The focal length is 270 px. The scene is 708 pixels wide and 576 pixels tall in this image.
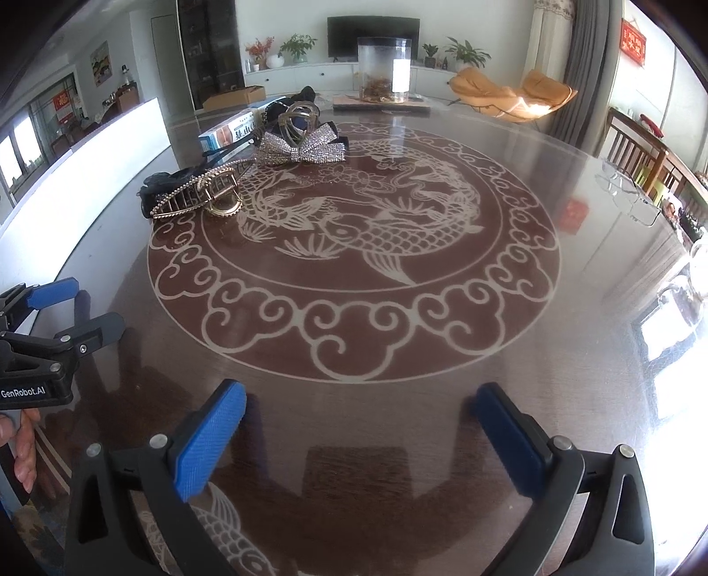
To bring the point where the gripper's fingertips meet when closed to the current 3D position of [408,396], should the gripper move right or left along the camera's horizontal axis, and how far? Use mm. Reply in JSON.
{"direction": "right", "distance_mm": 21}

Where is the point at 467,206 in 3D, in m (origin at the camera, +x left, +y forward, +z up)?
(-0.088, 0.197, 0.079)

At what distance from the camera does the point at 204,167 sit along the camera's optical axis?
214 millimetres

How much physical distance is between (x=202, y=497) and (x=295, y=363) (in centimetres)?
8.1

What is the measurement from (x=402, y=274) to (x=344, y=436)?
92 millimetres

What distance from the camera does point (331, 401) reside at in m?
0.113

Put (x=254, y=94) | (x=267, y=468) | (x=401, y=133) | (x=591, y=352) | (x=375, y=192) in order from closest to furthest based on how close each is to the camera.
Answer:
(x=267, y=468)
(x=591, y=352)
(x=375, y=192)
(x=401, y=133)
(x=254, y=94)

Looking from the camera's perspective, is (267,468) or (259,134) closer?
(267,468)

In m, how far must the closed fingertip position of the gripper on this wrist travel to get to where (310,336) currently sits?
0.032

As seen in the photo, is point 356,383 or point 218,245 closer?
point 356,383

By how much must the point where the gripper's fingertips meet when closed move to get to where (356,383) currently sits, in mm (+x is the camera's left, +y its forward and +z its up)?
(2, -11, 1)

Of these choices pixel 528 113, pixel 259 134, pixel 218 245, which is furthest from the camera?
pixel 528 113

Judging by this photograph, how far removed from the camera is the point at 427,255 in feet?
0.535

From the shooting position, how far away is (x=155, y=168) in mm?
275

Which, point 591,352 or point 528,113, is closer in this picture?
point 591,352

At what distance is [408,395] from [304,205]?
5.97 inches

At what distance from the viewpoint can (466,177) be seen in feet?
0.741

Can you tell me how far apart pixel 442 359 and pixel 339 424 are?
57 mm

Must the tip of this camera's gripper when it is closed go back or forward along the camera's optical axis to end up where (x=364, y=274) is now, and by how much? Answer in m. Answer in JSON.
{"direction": "forward", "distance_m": 0.024}

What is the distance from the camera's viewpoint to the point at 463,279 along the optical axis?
0.152m

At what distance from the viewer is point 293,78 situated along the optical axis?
203.7 cm

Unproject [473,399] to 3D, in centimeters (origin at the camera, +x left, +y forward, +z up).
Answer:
(-5.3, 11.3, -4.4)

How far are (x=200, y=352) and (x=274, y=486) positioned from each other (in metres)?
0.077

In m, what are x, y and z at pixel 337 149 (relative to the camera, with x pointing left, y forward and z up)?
(0.020, 0.222, 0.142)

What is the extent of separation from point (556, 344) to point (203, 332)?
0.655ft

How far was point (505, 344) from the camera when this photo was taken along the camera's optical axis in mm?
128

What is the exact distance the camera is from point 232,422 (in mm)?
95
